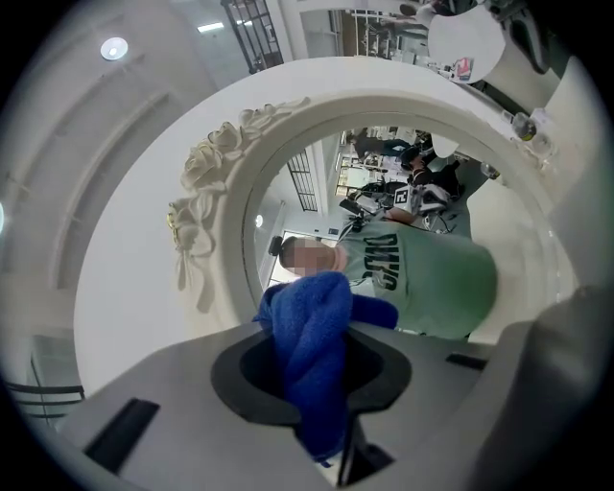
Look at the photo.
- The cloth at (313, 350) or the surface at (228, 229), which one's closer?
- The cloth at (313, 350).
- Hey, which is nearer the camera, the surface at (328, 315) or the surface at (223, 150)?
- The surface at (328, 315).
- how far away is the surface at (350, 264) from the camera in this shot
A rough figure will do.
- Approx. 59 centimetres.
- Is the surface at (271, 128) nearer the camera than the surface at (225, 277), or is it the reverse?
- The surface at (225, 277).
- Has the surface at (198, 315) got more than 4.2 centimetres of space between it and the camera? Return a boolean.
- True
- How far does the surface at (228, 229) sit from the cloth at (313, 350)? A rough figure will do.
- Approx. 11 centimetres.
